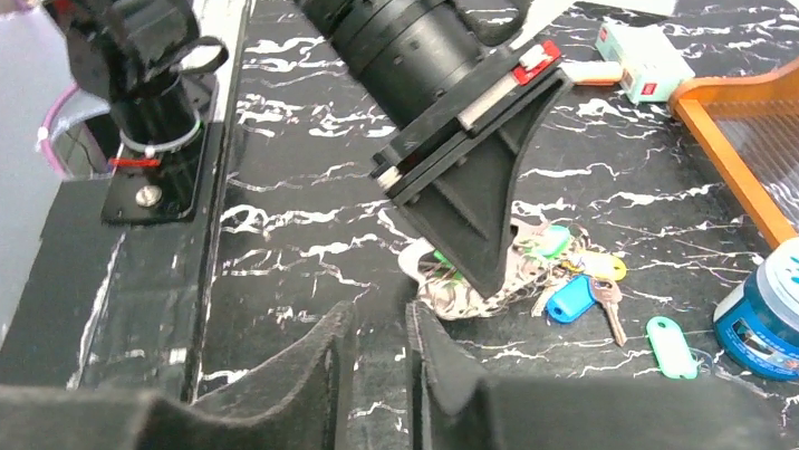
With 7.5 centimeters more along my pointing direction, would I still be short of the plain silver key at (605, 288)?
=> Yes.
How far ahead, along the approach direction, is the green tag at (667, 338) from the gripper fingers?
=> 7.9 centimeters.
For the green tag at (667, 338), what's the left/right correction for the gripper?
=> 18.6 centimeters right.
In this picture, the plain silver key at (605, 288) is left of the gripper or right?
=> Right.
